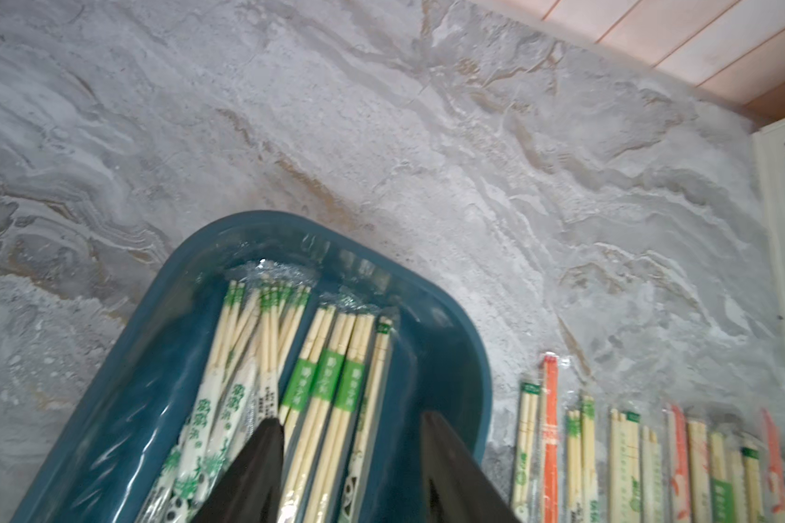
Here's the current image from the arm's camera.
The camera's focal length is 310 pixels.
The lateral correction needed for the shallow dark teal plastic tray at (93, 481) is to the left.
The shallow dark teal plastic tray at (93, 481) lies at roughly 6 in from the camera.
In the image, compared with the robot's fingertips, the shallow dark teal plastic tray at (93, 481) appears lower.
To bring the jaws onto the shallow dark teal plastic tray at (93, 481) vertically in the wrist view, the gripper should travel 3 in down.
